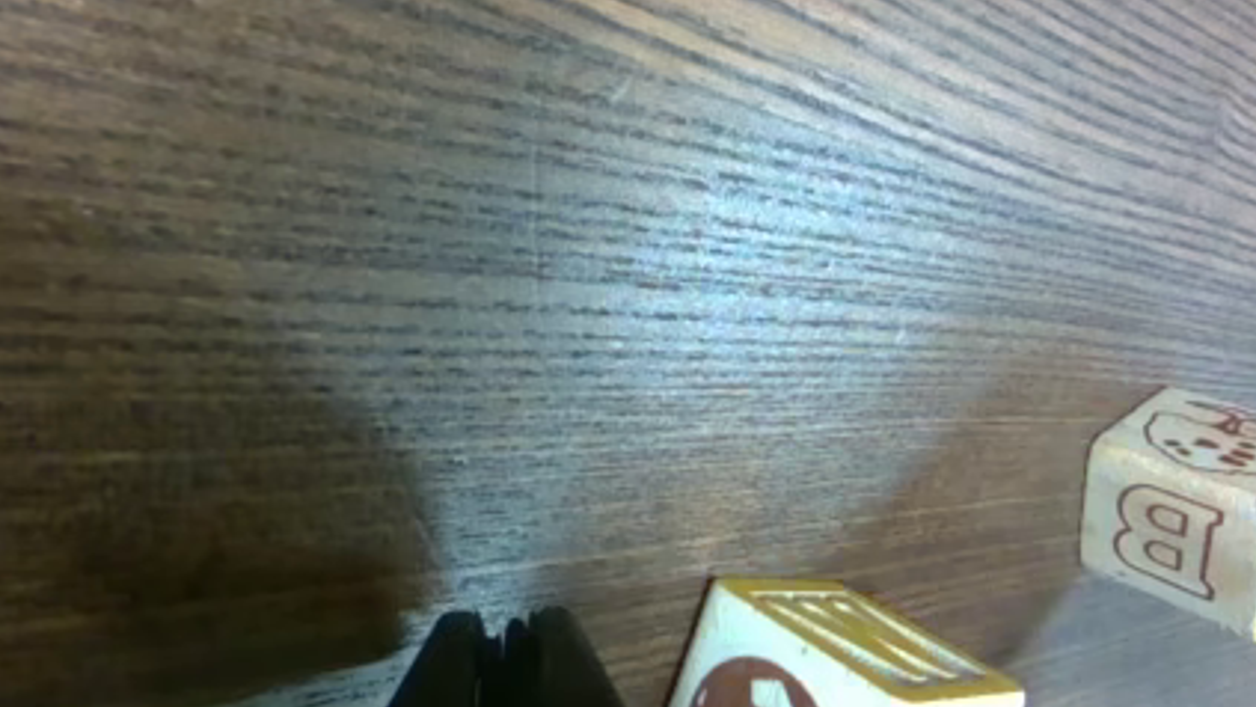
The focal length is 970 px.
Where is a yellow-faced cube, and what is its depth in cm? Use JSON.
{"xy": [1212, 476], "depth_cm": 16.3}
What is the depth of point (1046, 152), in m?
0.145
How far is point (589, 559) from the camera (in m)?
0.113
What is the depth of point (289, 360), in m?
0.086
